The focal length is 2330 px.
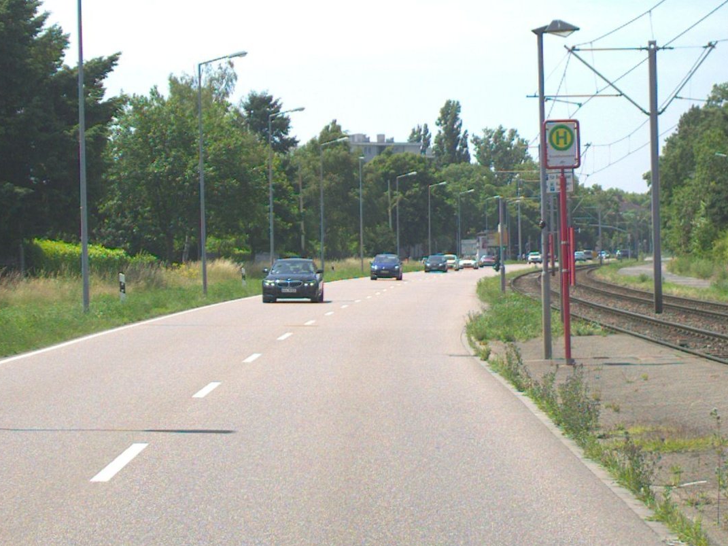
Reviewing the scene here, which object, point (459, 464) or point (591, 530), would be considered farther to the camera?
point (459, 464)

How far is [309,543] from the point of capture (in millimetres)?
12511

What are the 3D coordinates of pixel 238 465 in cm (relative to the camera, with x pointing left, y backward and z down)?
(91, -1681, 138)

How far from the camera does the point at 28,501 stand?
14.4 metres

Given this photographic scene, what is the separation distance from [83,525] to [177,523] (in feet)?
1.74

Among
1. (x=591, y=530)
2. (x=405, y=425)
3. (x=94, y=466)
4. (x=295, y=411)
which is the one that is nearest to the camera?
(x=591, y=530)

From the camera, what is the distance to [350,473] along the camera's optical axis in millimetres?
16345

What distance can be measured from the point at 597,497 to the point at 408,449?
351 centimetres

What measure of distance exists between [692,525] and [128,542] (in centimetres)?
317

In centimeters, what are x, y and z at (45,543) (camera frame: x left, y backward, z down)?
(169, -1231, 142)

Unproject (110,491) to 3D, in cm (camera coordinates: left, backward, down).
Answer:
(163, -1497, 140)

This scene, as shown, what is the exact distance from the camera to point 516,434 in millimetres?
19976

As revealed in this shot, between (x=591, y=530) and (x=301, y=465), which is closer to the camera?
(x=591, y=530)

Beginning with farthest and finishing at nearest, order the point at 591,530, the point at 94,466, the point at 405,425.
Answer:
the point at 405,425 > the point at 94,466 > the point at 591,530

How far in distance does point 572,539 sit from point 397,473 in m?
3.71

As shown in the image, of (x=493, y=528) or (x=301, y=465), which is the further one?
(x=301, y=465)

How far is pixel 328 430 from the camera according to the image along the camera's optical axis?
66.8ft

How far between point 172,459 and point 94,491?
2441 mm

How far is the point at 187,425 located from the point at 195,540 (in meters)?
7.90

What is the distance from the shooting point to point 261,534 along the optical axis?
12752 mm

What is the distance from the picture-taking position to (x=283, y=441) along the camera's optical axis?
1889cm

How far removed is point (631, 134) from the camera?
41.3 metres

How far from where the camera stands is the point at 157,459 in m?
17.3
